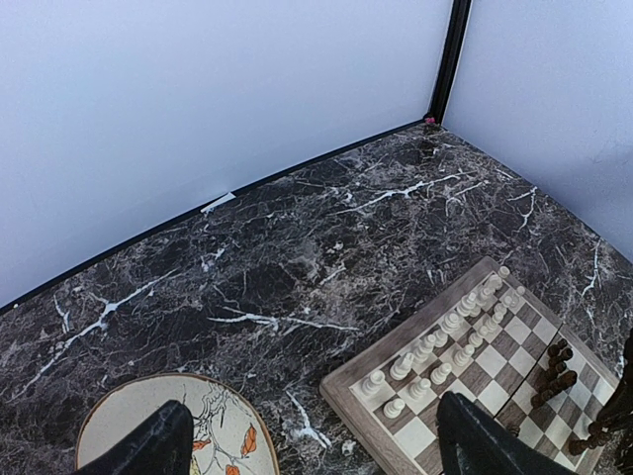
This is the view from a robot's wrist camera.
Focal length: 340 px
depth to the spot at (508, 433) - 6.2 centimeters.
depth to the spot at (47, 393) - 28.2 centimeters.
depth to the spot at (289, 16) - 41.3 centimeters.
depth to the spot at (322, 316) - 38.1 centimeters.
depth to the spot at (131, 427) - 26.4 centimeters.
depth to the spot at (565, 47) - 45.9 centimeters.
the spot at (114, 429) distance from lens - 25.6 centimeters.
